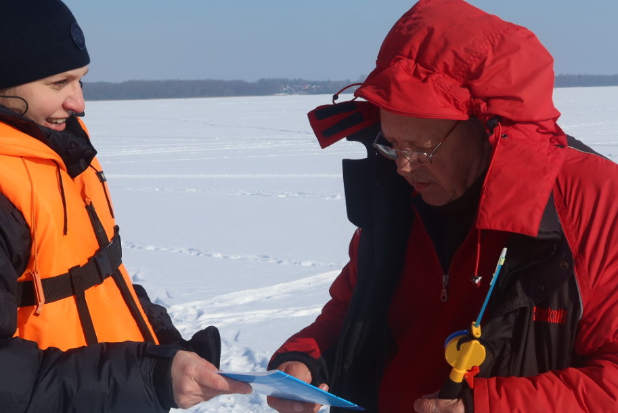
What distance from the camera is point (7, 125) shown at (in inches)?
61.1

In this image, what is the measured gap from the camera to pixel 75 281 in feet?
5.21

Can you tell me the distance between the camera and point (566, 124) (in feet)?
70.6

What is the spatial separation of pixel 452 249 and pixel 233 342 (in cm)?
303

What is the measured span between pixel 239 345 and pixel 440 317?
9.79 feet

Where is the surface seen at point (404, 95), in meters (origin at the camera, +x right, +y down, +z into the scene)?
(0.18, -0.21, 1.60)

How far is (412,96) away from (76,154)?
26.4 inches

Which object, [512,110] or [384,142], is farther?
[384,142]

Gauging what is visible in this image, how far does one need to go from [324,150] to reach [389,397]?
15743mm

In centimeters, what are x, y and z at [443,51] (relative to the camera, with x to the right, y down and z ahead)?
(25, -29, 158)

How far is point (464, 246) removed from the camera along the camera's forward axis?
67.1 inches

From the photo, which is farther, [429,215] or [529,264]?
[429,215]

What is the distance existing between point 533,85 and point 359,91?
338 mm

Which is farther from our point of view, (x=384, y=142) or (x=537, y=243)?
(x=384, y=142)

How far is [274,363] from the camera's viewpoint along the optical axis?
1.94 m

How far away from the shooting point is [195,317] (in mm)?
5160

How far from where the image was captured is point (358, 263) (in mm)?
1925

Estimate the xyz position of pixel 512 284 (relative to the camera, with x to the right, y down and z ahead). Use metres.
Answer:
(0.37, 0.14, 1.52)

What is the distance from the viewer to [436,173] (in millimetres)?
1747

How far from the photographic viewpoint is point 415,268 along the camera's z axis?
73.8 inches

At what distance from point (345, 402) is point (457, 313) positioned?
308 mm
